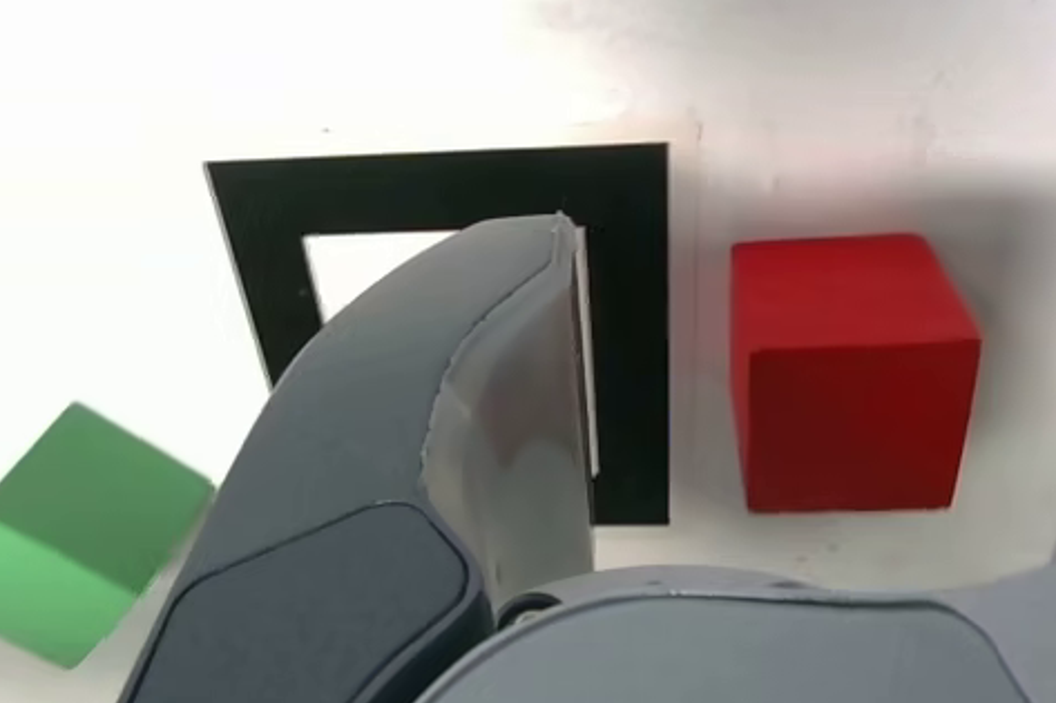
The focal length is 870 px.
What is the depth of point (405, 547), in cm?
7.3
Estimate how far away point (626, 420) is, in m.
0.212
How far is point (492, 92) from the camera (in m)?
0.171
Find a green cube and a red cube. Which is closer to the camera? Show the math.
Green cube: pixel (94, 509), depth ≈ 20.4 cm
Red cube: pixel (853, 331), depth ≈ 15.2 cm
Comparison: 15.2 < 20.4
Answer: red cube
